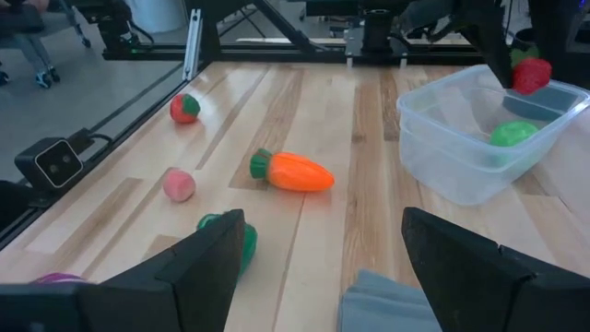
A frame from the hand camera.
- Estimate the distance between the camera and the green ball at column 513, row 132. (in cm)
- Maybe 31.9 cm.
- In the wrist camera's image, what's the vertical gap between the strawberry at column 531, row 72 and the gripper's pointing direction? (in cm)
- Shift 4.2 cm up to line up.
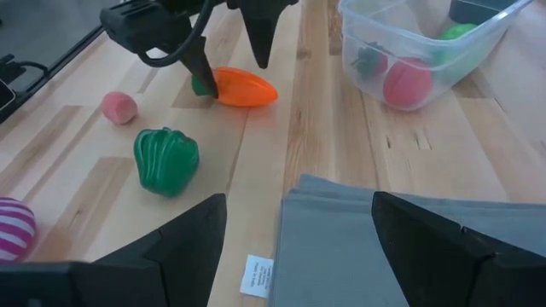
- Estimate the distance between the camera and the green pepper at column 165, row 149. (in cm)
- Maybe 21.4 cm.
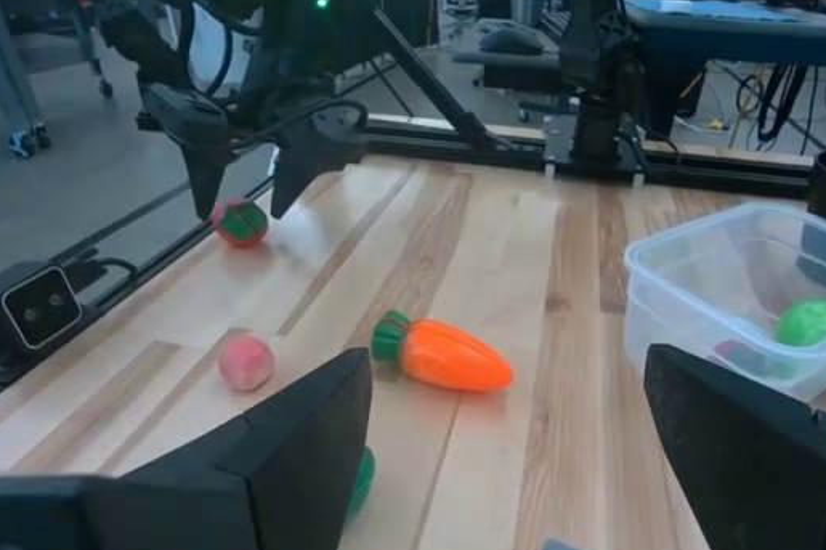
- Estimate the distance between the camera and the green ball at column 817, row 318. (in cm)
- Maybe 33.4 cm.
